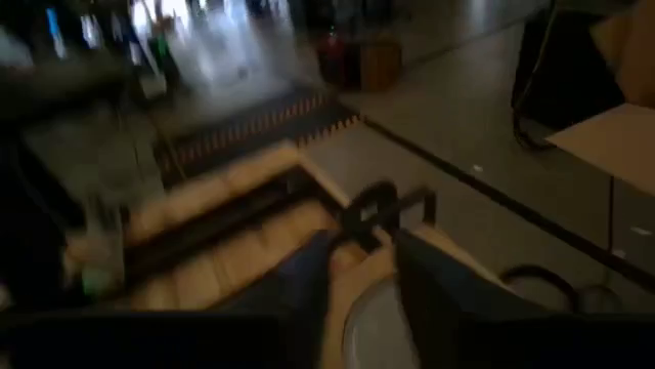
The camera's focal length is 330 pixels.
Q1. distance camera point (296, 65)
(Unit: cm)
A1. 331.1 centimeters

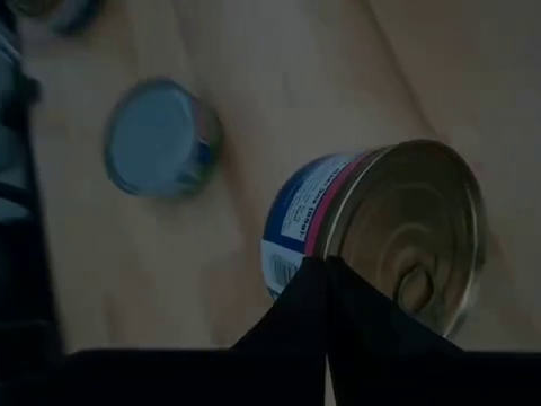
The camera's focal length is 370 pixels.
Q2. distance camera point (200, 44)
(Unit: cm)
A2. 29.7 centimeters

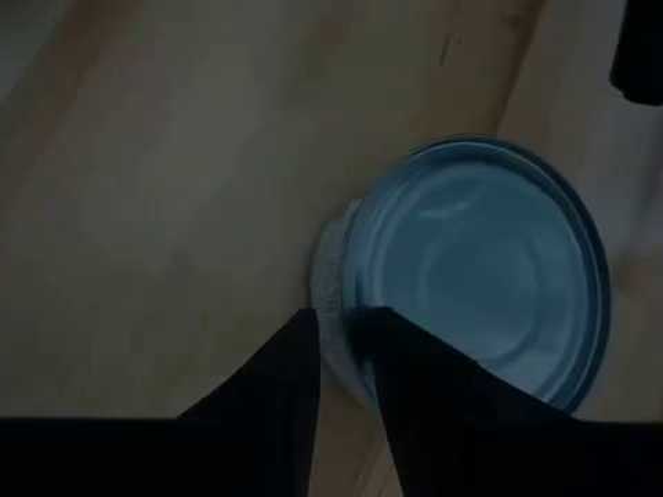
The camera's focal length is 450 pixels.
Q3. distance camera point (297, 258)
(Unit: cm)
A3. 13.7 centimeters

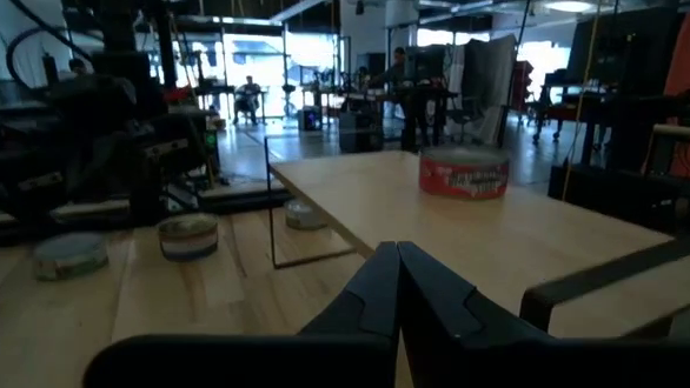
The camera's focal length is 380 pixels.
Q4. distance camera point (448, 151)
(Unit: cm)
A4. 37.4 centimeters

